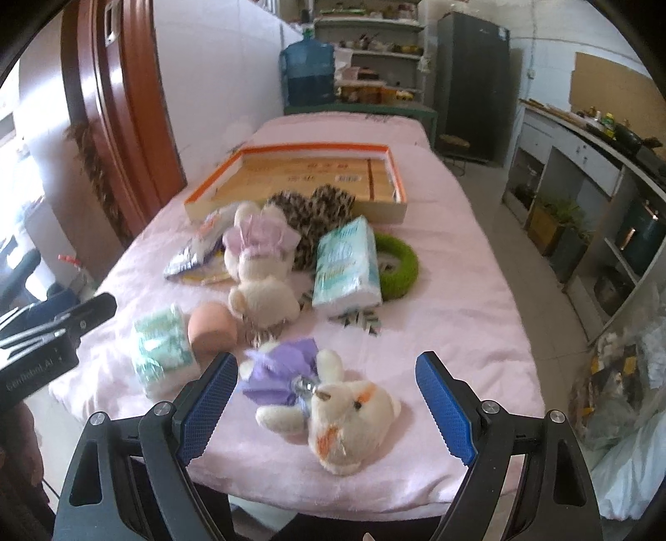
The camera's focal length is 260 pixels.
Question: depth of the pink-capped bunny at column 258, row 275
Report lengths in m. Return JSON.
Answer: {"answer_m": 0.20}

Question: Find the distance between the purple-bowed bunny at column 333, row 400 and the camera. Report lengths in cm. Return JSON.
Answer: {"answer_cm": 13}

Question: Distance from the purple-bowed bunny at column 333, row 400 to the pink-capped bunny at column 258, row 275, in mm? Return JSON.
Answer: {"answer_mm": 114}

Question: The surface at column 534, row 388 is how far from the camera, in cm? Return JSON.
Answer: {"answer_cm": 15}

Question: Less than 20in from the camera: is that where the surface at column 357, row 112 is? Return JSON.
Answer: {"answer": false}

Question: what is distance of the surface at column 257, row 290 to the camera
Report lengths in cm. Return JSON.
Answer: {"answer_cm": 19}

